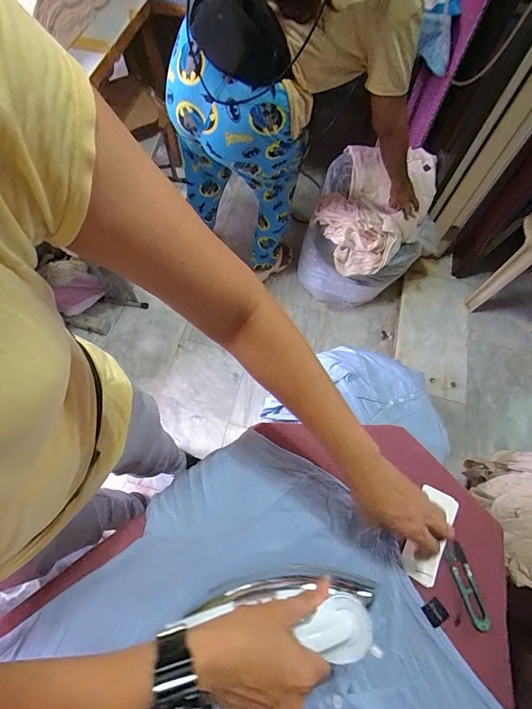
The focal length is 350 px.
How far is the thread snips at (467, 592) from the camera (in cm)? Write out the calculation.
Opposite edges: (449, 542), (485, 632)
Physical size: about 12.4 cm
Size in pixels = sqrt((485 - 449)^2 + (632 - 542)^2) = 97 px
Depth = focal length * physical size / size in pixels = 350 * 12.4 / 97 = 44.7 cm
